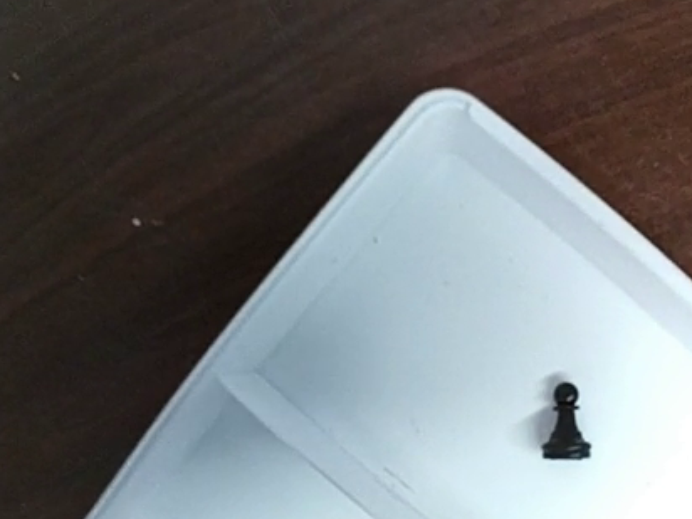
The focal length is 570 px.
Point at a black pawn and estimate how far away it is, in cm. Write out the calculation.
Pixel: (568, 444)
Opposite edges: (566, 383), (566, 457)
Apparent span = 457 - 383 = 74 px
Actual span ≈ 2.3 cm
Depth = focal length * actual span / apparent span = 570 * 2.3 / 74 = 17.7 cm
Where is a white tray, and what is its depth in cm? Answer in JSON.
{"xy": [346, 447], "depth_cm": 18.0}
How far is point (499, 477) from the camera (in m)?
0.175
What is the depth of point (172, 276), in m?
0.194
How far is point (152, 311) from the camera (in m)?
0.193
